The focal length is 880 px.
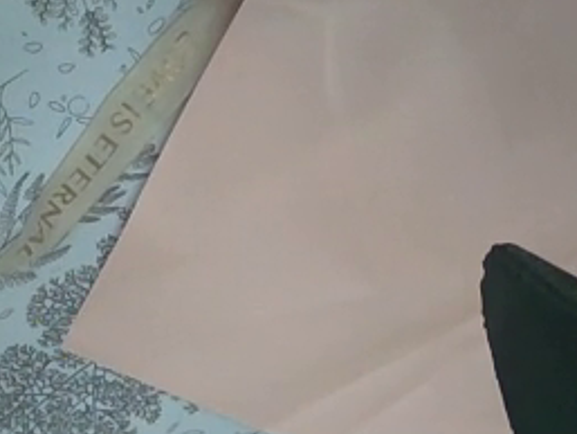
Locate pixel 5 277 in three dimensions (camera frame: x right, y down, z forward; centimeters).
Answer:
(-11.6, 2.5, 35.6)

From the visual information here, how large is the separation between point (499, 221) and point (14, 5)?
0.780ft

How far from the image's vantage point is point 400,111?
1.284ft

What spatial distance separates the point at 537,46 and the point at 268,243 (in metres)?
0.15

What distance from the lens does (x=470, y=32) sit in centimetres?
39.3

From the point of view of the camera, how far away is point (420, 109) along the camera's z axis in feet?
1.29

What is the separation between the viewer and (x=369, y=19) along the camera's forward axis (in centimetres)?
37.7

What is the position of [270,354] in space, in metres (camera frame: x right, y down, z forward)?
(-0.008, 0.060, 0.397)

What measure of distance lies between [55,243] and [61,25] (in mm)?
88

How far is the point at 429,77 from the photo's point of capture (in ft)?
1.29

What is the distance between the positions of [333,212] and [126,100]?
0.10m

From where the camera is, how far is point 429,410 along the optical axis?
0.43 m

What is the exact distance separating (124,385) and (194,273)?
2.26 inches

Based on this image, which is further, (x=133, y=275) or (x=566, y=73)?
(x=566, y=73)

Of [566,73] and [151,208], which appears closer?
[151,208]

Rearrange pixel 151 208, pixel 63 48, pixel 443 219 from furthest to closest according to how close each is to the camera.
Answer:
pixel 443 219 → pixel 151 208 → pixel 63 48

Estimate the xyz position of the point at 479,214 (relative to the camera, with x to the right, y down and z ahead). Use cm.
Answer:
(8.8, -0.2, 41.5)

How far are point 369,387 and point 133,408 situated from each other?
10.9 cm

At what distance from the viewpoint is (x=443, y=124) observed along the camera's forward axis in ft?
1.31

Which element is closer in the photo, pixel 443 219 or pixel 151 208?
pixel 151 208

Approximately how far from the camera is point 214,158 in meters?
0.37

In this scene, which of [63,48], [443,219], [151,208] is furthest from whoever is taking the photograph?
[443,219]

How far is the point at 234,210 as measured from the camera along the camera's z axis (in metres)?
0.38
